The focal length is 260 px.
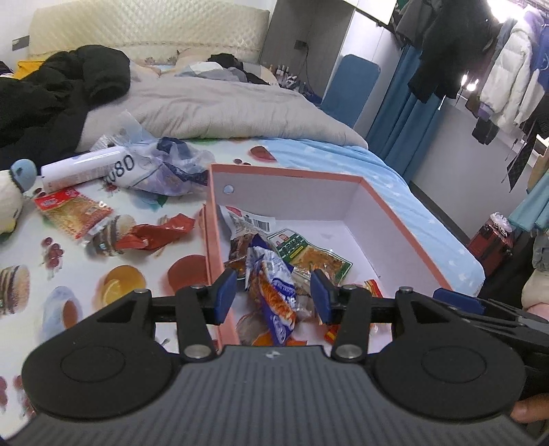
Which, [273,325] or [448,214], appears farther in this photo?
[448,214]

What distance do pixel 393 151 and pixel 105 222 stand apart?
92.85 inches

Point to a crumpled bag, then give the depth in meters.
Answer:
(165, 168), 0.440 meters

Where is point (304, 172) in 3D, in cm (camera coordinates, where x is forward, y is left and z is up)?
(45.7, -5.5, 7.8)

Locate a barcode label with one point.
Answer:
[247,220]

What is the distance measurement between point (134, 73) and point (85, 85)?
0.845 ft

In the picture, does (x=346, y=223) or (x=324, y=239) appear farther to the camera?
(x=346, y=223)

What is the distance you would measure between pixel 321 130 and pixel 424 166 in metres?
1.726

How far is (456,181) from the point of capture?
1793mm

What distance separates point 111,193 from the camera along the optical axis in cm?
44.3

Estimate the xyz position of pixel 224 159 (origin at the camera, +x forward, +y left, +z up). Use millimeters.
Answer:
(647, 128, 146)

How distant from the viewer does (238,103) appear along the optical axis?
812 millimetres

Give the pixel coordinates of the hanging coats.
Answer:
(508, 79)

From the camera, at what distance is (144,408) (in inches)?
1.46

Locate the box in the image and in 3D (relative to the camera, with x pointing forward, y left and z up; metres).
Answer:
(366,231), at (0.487, -0.183, -0.032)

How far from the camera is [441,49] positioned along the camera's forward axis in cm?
88.0

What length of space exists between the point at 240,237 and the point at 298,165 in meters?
0.391

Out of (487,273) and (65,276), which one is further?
(487,273)

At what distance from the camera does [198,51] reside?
147.8 cm

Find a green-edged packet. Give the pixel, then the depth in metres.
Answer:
[309, 254], 0.444 metres

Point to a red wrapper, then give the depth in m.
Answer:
(161, 233), 0.382 m

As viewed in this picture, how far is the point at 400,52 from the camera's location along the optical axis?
1787mm

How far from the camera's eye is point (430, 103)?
1.736 m
